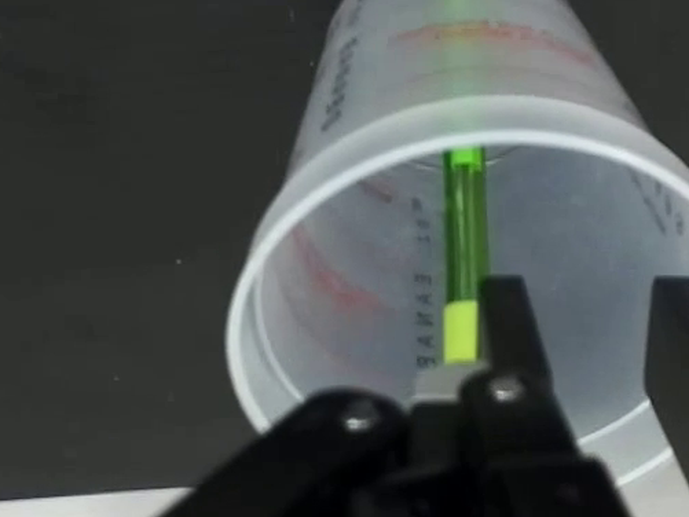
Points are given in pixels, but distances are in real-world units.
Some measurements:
pixel (105, 13)–pixel (201, 315) distance - 10.1 cm
depth order pixel (447, 48) vs pixel (517, 206) - farther - pixel (517, 206)
Euclidean pixel (435, 270)–pixel (447, 48) - 7.8 cm
pixel (13, 209) / pixel (281, 135) distance - 8.1 cm
pixel (13, 209) z-depth - 29.3 cm
